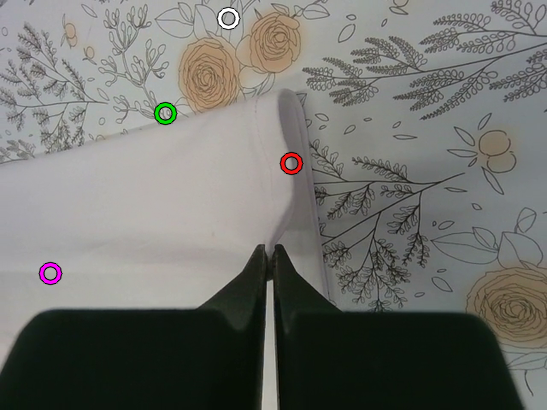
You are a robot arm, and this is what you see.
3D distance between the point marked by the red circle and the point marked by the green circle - 8.5 centimeters
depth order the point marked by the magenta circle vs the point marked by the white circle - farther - the point marked by the magenta circle
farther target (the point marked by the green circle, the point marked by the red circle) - the point marked by the green circle
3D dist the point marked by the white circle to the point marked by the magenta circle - 27.3 centimeters
